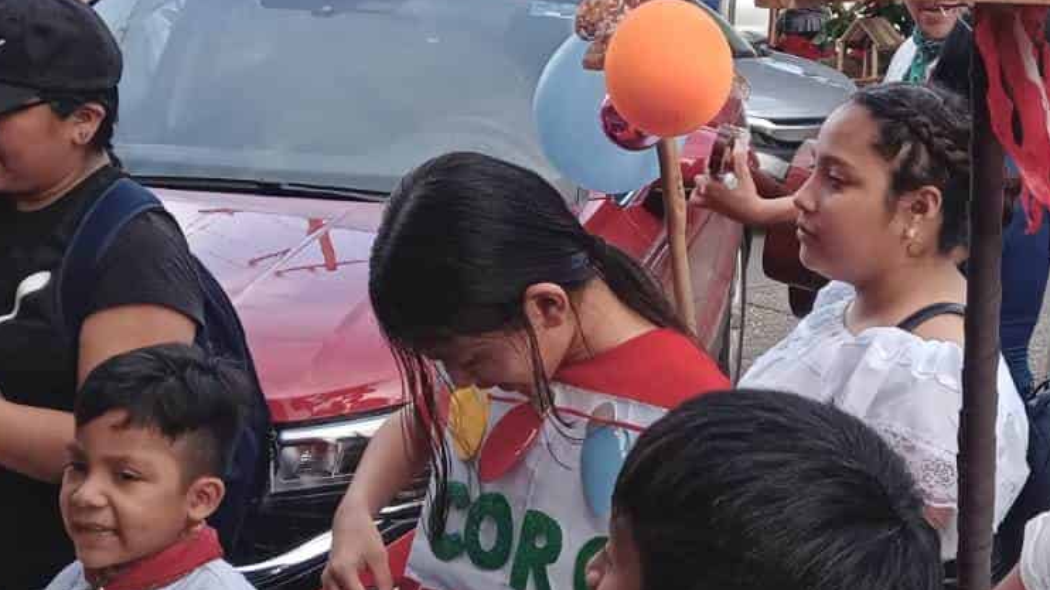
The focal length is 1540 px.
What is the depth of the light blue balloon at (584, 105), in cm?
274.2
